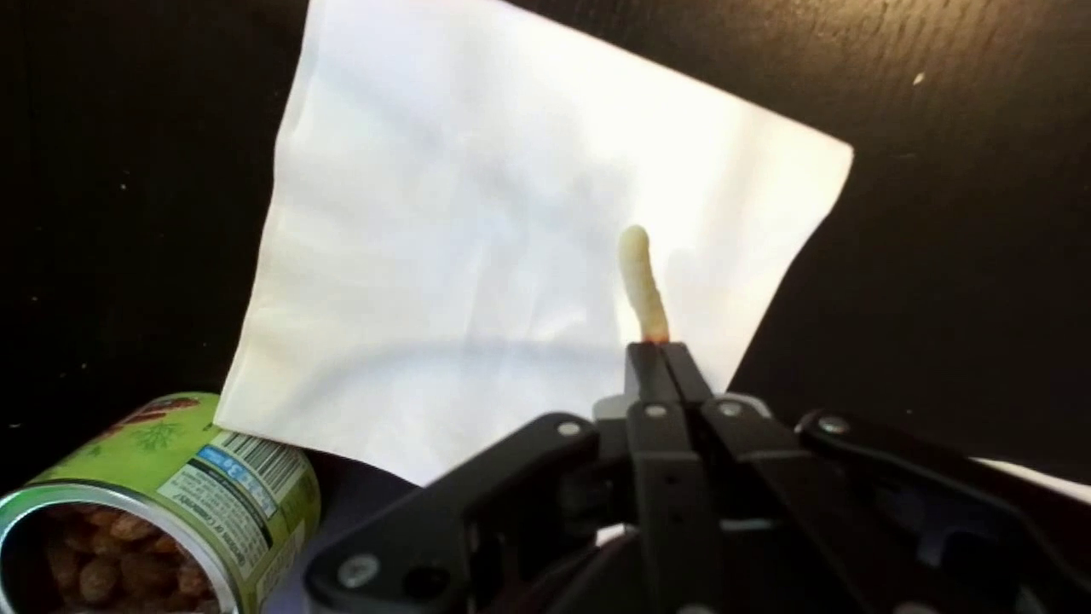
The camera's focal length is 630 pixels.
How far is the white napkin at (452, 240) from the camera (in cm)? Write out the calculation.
Real size: about 16.7 cm
Edge pixels: (274, 189), (755, 328)
Size in the image = sqrt((755 - 274)^2 + (328 - 189)^2) = 501 px
Depth = focal length * real size / size in the image = 630 * 16.7 / 501 = 21.0 cm
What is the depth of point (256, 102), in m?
0.201
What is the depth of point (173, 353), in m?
0.235
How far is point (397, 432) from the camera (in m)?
0.233
